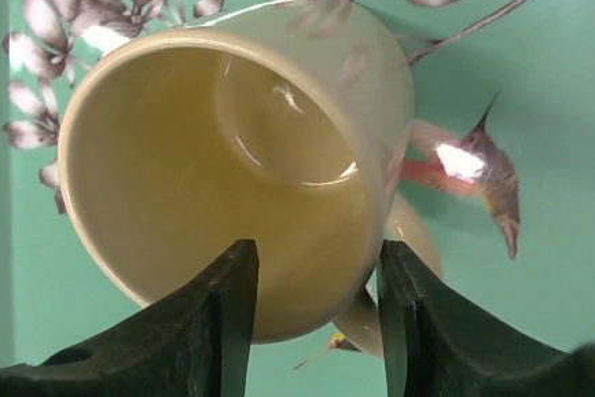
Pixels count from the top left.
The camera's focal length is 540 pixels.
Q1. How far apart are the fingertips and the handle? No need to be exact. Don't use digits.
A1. three centimetres

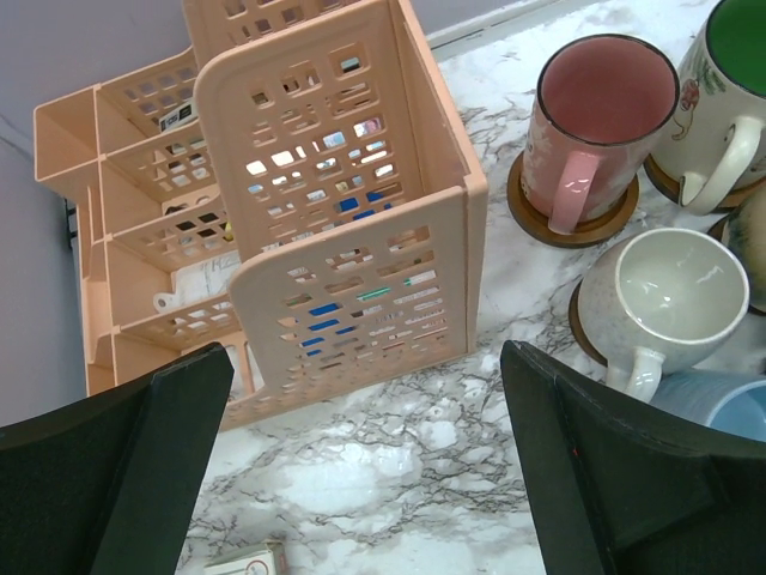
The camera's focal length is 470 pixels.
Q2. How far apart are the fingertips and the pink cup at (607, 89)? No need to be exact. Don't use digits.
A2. twenty-nine centimetres

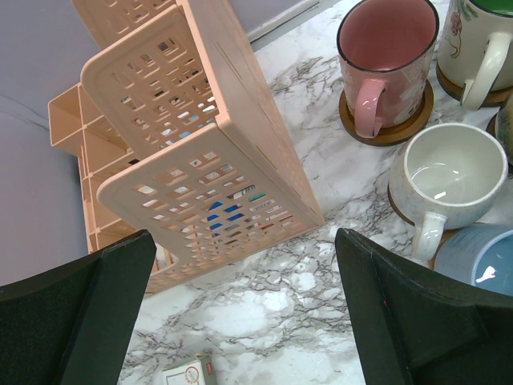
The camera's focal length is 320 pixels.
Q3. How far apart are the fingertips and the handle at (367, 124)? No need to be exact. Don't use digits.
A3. nineteen centimetres

